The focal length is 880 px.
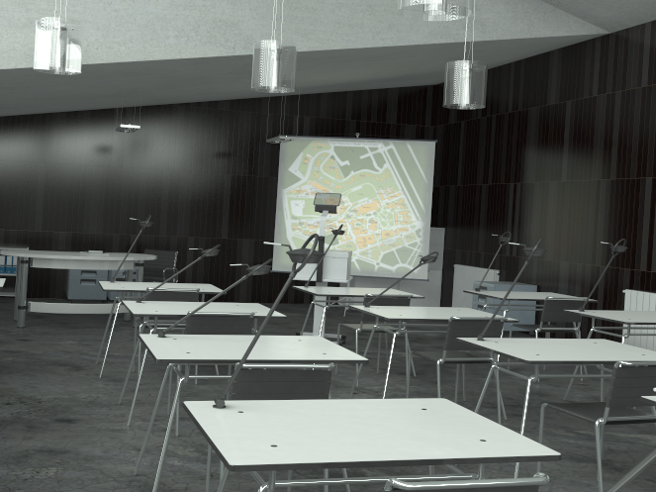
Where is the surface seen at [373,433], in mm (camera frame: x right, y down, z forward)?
(126, 523, 2481)

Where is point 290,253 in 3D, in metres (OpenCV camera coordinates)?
(-0.12, 0.02, 2.68)

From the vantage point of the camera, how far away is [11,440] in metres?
4.55

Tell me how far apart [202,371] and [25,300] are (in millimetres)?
2714

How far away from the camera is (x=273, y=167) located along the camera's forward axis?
39.8 feet

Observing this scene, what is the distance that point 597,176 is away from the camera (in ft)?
30.0

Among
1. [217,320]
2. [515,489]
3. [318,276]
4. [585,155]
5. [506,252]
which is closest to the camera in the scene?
[515,489]

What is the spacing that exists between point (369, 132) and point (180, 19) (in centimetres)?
526

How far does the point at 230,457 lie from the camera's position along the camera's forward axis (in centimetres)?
215

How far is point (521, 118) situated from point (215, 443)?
352 inches

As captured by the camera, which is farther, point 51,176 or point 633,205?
point 51,176

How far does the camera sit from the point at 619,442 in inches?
210

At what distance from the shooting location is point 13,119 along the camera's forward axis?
1099 cm

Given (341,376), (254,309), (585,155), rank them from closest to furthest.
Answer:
(254,309) < (341,376) < (585,155)

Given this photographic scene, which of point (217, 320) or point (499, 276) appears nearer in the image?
point (217, 320)

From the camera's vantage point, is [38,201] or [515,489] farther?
[38,201]

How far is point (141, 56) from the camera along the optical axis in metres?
7.55

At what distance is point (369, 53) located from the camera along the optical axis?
28.5 ft

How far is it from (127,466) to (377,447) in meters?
2.26

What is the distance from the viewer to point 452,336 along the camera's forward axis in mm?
5331

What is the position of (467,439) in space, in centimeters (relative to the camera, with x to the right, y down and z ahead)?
(39, 54, 248)

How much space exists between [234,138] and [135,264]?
136 inches

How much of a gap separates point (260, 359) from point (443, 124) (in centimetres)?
942
